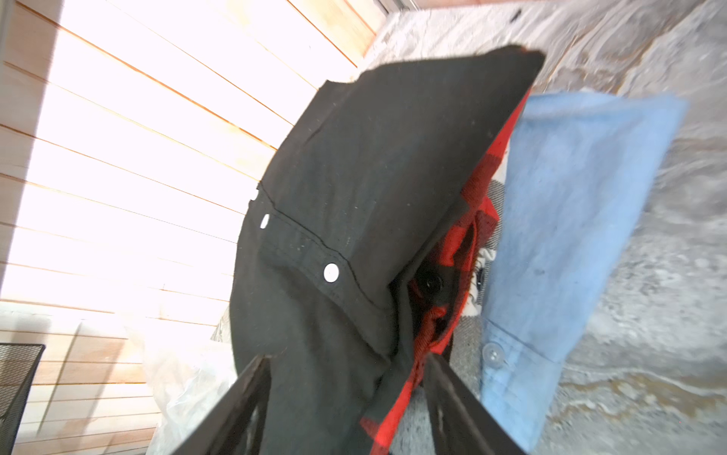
Along where the gripper points, the separation between its tips and the light blue shirt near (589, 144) is 3.9 inches.
In the wrist camera view, aligning the jaws with the light blue shirt takes a move of 5.7 inches to the right and 2.3 inches up.
